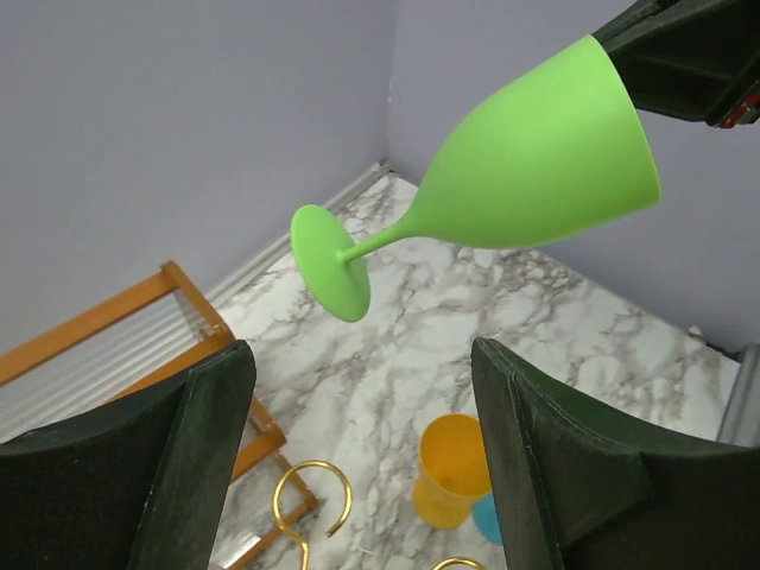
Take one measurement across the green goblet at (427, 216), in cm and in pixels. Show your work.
Actual span ≈ 16.5 cm
Opposite edges: (304, 278), (635, 113)
Apparent span = √((635 − 304)² + (278 − 113)²) = 370 px
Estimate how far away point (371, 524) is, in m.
0.562
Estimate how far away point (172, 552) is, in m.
0.090
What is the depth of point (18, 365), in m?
0.348
